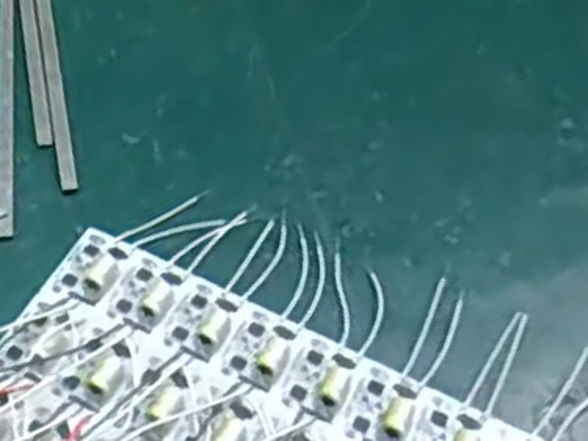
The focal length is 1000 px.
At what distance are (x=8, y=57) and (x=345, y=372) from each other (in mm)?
205

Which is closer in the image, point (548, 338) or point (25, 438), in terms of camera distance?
point (25, 438)

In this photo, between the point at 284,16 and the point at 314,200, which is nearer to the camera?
the point at 314,200

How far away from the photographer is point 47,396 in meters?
0.324

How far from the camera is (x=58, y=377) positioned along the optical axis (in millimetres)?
328

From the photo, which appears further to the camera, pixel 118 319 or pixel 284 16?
pixel 284 16

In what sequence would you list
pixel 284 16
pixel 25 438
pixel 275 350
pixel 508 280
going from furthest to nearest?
pixel 284 16 → pixel 508 280 → pixel 275 350 → pixel 25 438

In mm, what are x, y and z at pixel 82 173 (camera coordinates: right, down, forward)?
(-84, -18, 388)

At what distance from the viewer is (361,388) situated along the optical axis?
348 millimetres

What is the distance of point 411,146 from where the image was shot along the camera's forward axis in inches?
17.18

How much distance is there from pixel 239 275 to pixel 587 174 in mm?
163

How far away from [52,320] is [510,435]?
15.8cm

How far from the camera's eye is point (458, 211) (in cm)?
40.9

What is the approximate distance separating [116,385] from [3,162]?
4.40 inches

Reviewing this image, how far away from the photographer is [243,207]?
394 millimetres

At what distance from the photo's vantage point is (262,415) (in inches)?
13.10

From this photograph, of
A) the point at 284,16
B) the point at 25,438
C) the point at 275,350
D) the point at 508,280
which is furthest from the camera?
the point at 284,16

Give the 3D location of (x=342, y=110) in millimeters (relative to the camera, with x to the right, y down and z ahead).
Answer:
(21, -49, 443)

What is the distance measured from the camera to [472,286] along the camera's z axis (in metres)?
0.388

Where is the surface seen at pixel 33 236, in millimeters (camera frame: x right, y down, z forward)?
(-98, 6, 367)

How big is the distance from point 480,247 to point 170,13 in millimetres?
181

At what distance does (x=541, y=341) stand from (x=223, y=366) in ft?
0.378

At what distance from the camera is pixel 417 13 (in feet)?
1.630
